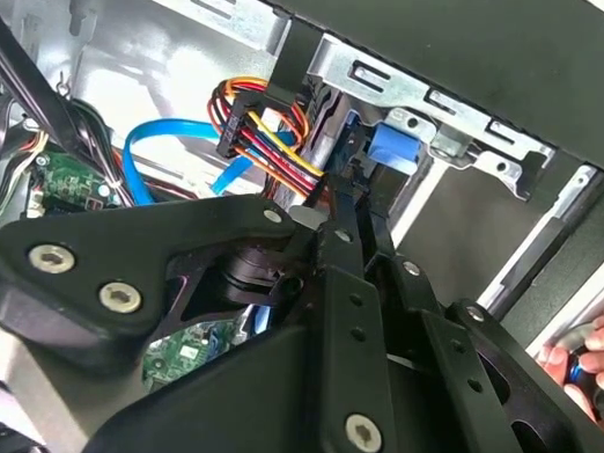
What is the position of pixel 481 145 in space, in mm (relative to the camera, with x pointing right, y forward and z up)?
(61, 155, 28)

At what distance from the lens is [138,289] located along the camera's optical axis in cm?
7.4

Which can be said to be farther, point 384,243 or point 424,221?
point 424,221

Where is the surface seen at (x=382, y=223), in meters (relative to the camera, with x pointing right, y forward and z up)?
(0.025, 0.142, 0.001)

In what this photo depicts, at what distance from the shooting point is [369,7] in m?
0.121

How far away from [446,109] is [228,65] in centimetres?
19.3

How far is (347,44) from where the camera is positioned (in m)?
0.128

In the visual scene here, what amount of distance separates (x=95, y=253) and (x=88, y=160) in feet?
0.624

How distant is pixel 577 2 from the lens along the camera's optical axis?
11.9 centimetres

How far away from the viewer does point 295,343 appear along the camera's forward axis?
0.082 metres

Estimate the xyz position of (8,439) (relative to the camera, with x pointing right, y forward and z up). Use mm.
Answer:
(-227, 356, -165)

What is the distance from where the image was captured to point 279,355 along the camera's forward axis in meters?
0.078

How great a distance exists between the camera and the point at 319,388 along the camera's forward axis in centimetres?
6.7

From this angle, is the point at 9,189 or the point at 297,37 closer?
the point at 297,37

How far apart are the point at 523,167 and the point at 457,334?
0.084m

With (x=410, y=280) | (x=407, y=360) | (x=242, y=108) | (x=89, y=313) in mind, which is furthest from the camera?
(x=242, y=108)

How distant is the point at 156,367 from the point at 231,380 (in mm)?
361

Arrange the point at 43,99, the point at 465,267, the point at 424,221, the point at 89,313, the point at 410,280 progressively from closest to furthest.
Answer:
the point at 89,313, the point at 410,280, the point at 43,99, the point at 465,267, the point at 424,221

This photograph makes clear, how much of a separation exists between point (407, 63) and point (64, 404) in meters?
0.113

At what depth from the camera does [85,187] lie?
0.315 meters

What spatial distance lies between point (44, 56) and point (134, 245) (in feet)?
0.668

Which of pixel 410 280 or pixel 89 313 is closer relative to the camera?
pixel 89 313

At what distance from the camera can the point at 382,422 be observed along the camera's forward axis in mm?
65
